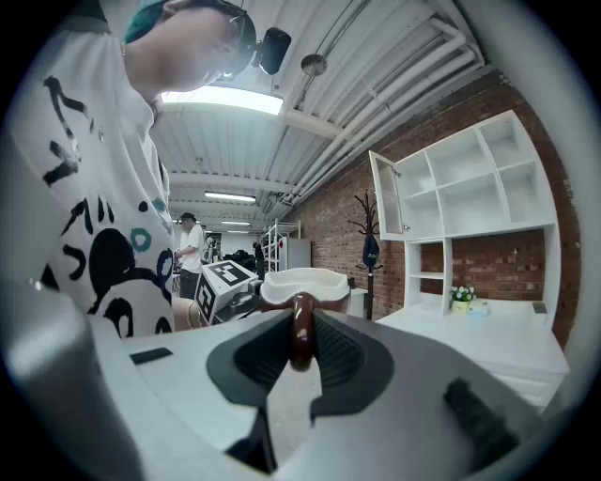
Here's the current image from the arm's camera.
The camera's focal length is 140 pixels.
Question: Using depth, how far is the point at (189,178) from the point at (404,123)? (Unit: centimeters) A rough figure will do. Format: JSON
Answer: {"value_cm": 403}

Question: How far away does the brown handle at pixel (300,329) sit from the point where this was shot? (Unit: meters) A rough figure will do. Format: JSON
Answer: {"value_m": 0.10}

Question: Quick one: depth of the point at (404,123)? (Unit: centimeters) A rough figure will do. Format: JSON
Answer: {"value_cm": 110}

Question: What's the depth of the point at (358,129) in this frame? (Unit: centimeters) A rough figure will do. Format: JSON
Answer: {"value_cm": 138}

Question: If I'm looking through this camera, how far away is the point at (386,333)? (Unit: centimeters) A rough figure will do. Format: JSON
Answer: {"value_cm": 6}

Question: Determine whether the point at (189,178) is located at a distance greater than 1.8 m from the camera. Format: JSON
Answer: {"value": true}

